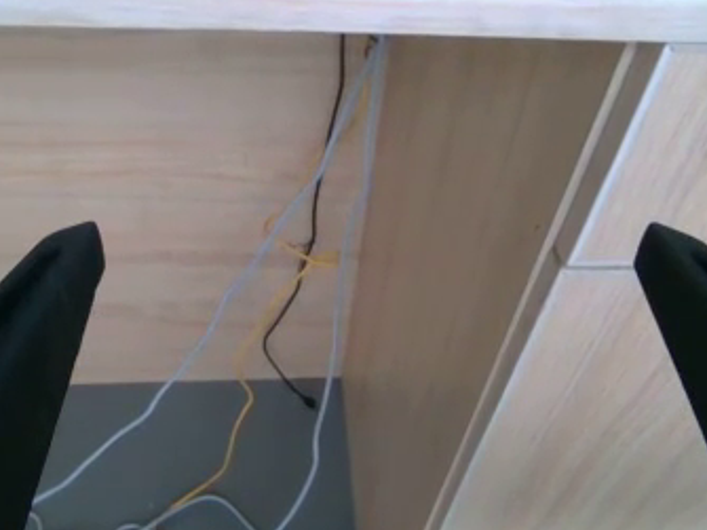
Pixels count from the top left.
70 cm: is pixel x=701, y=89 farther than that from the camera? Reply YES or NO.
NO
what depth is pixel x=302, y=455 at
(Unit: cm)
114.3 cm
Is pixel x=39, y=298 nearer than 20 cm to the camera or not? Reply YES or NO.
YES
Which is farther away in this picture, pixel x=431, y=256 or pixel x=328, y=292?
pixel x=328, y=292
